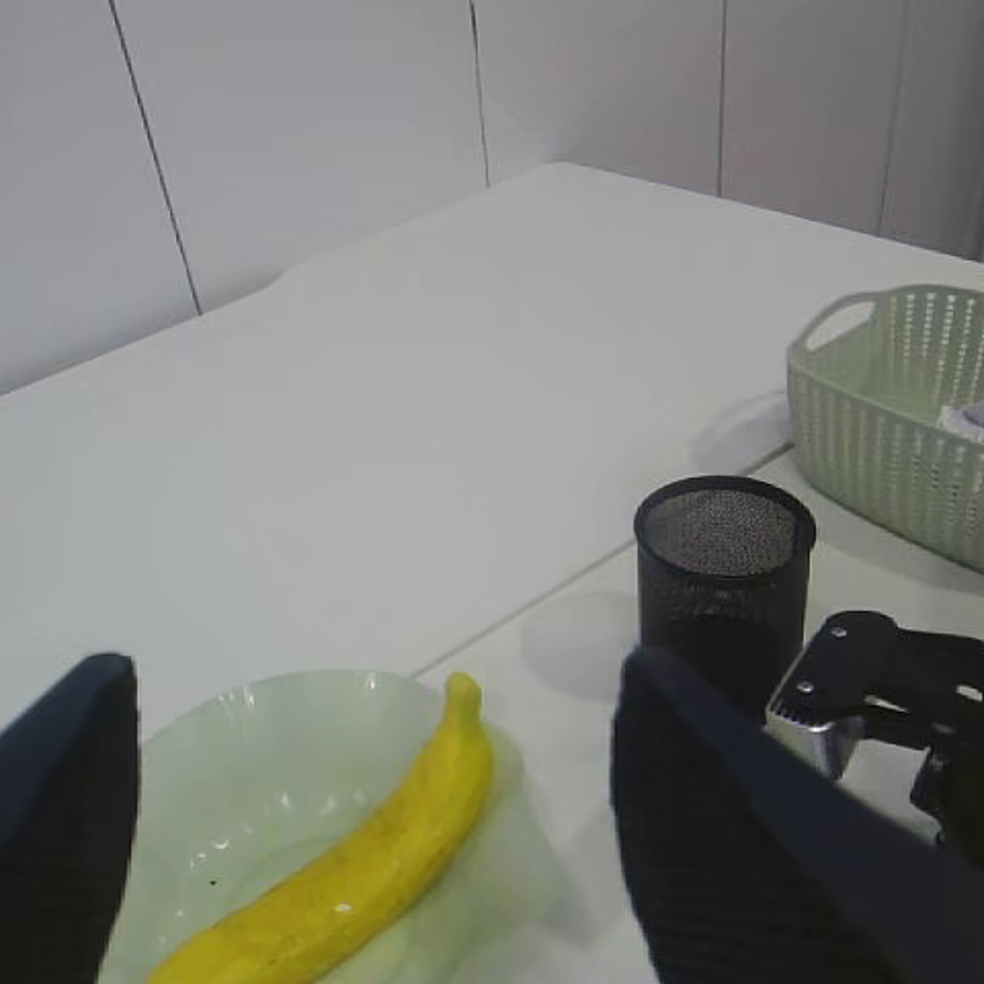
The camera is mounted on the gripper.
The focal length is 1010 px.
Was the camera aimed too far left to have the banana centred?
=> No
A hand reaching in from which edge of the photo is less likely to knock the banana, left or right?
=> Right
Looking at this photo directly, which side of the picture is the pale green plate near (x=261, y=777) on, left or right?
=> Left
